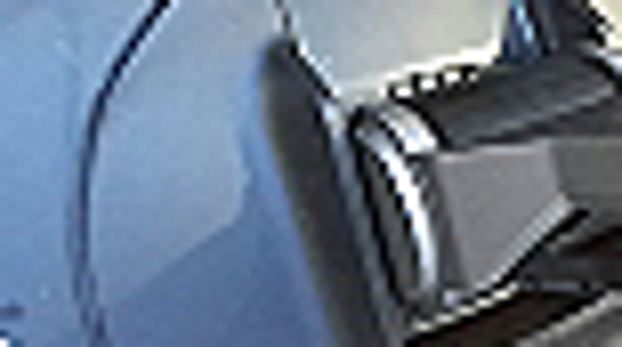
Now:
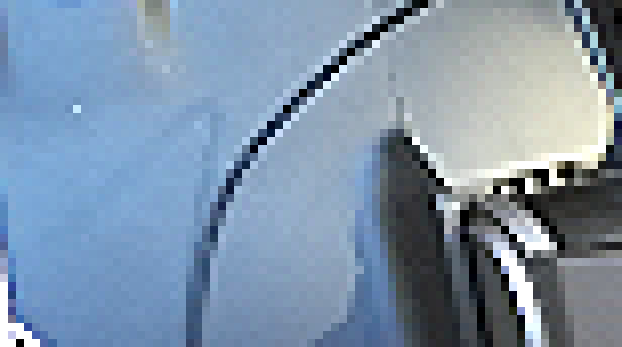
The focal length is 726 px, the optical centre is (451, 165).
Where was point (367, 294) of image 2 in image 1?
[258, 202]
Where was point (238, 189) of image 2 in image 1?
[109, 110]
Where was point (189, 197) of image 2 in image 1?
[58, 123]
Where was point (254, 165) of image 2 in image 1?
[119, 85]
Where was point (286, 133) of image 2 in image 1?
[150, 47]
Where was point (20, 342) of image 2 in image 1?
out of view
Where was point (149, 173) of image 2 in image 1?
[12, 99]
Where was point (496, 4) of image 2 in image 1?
out of view
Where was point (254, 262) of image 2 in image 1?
[138, 182]
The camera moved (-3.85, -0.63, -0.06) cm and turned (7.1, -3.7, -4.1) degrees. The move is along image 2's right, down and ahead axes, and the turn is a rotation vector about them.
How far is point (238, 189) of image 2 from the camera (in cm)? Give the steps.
Same point in image 1: (109, 110)
Lens distortion: small
With the camera's turn undone = (109, 110) rotated by (-7.1, 3.7, 4.1) degrees = (167, 178)
Parallax in x = 167 − 238 = -71 px
Pixels from centre = 167 − 451 = -284 px
Depth = (focal length × move right − pixels from centre × move ahead) ÷ parallax = (726 × (-3.85) − (-284) × (-0.06)) ÷ (-71) = (-2795.1 − 17.04) ÷ (-71) = -2812.14 ÷ (-71) = 39.6 cm
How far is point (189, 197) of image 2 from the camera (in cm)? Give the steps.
Same point in image 1: (58, 123)
Lens distortion: small
With the camera's turn undone = (58, 123) rotated by (-7.1, 3.7, 4.1) degrees = (118, 187)
Parallax in x = 118 − 189 = -71 px
Pixels from centre = 118 − 451 = -333 px
Depth = (focal length × move right − pixels from centre × move ahead) ÷ parallax = (726 × (-3.85) − (-333) × (-0.06)) ÷ (-71) = (-2795.1 − 19.98) ÷ (-71) = -2815.08 ÷ (-71) = 39.6 cm
